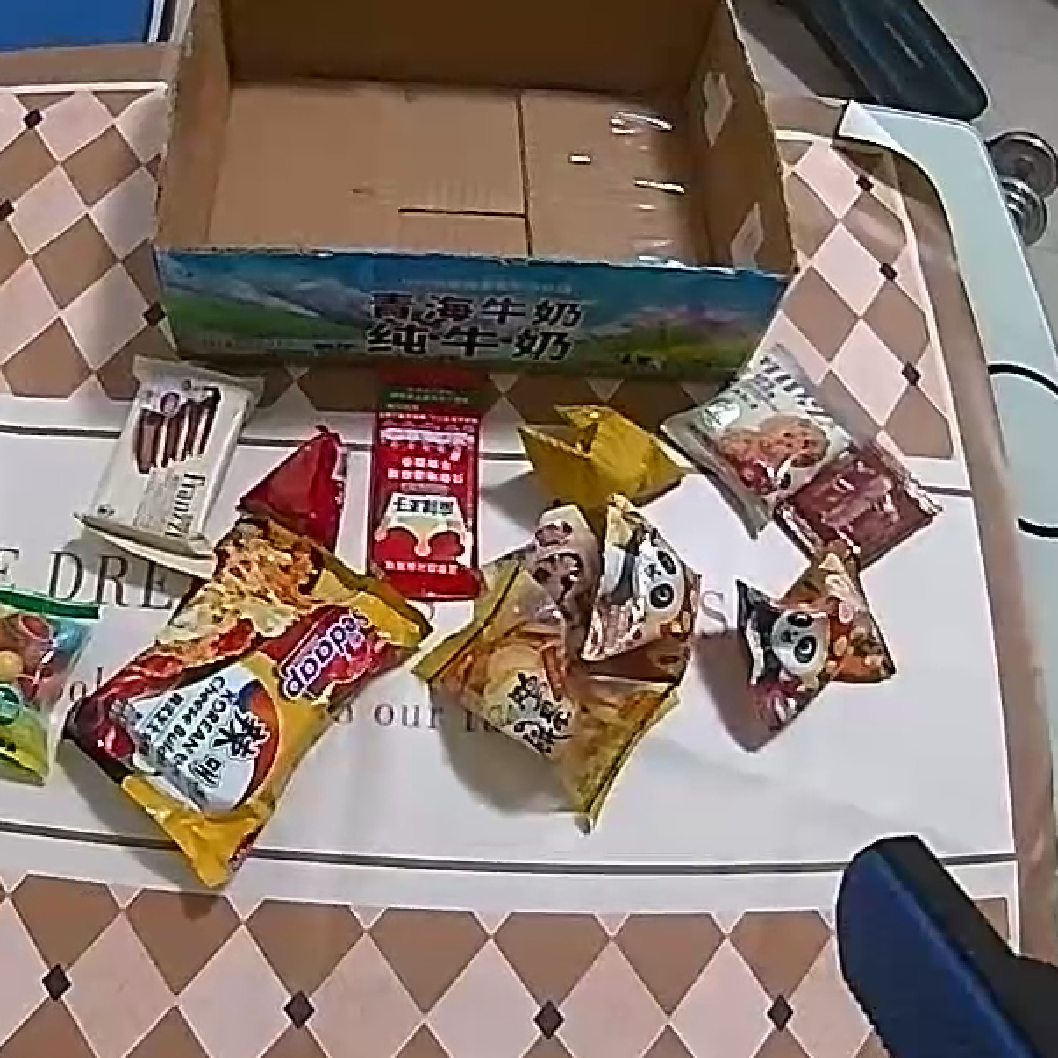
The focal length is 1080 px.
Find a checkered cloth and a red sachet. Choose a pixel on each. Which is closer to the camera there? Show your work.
Checkered cloth: pixel (316, 971), depth ≈ 47.9 cm
Red sachet: pixel (430, 479), depth ≈ 57.9 cm
Compare the depths: 47.9 < 57.9
Closer: checkered cloth
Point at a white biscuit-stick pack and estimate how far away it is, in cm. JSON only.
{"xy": [176, 462], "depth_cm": 55.7}
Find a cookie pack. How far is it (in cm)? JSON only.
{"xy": [764, 436], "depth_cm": 58.3}
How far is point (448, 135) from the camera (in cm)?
68.3
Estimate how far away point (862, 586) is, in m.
0.557
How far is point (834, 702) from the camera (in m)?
0.540
